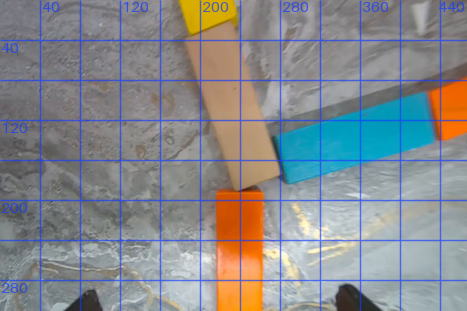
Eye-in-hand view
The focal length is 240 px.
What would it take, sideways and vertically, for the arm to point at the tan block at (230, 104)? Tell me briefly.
Roughly 7 mm to the right and 52 mm up.
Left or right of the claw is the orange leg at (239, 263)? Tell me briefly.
I'd say right.
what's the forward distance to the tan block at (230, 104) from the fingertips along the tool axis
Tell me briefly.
About 74 mm along the axis.
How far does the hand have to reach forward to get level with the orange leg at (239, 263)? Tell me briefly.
Close to 42 mm.
